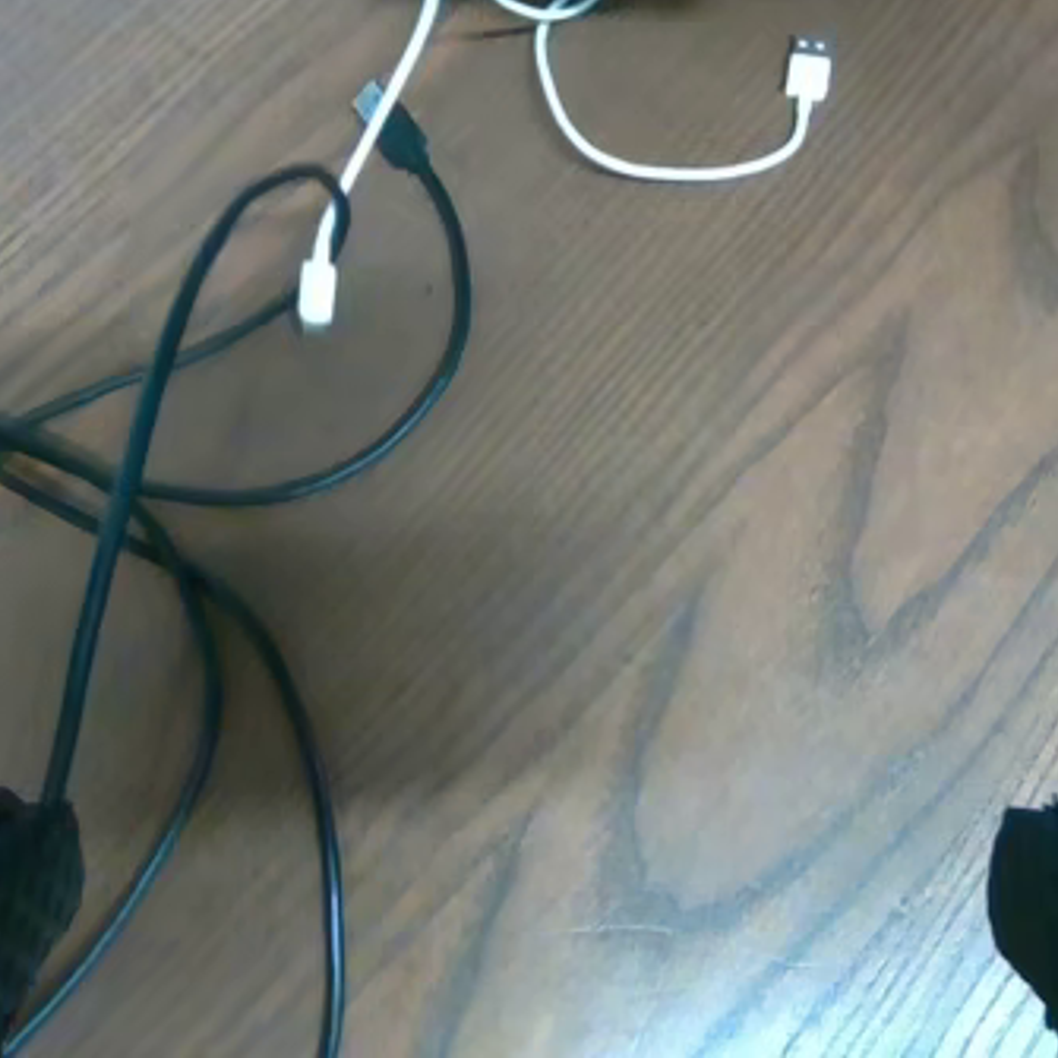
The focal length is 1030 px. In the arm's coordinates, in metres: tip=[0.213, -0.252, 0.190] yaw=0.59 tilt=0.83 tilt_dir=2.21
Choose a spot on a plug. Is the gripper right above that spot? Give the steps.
Plug: at (810, 64)
Going straight down, the gripper lands at: (576, 882)
Offset right in the picture: about 0.085 m
Offset up in the picture: about 0.273 m
Picture right, in the arm's axes = (cos(yaw), sin(yaw)) = (cos(0.59), sin(0.59)) = (0.831, 0.556)
Picture up, in the arm's axes = (-sin(yaw), cos(yaw)) = (-0.556, 0.831)
Move = offset right * picture right + offset up * picture up = 0.085 * (0.831, 0.556) + 0.273 * (-0.556, 0.831) = (-0.081, 0.274) m
Goal = tip + move = (0.213, -0.252) + (-0.081, 0.274) = (0.132, 0.022) m
Distance to move = sqrt((-0.081)^2 + 0.274^2) = 0.286 m
Lined up (within 0.02 m)? 0.286 >= 0.02, so no
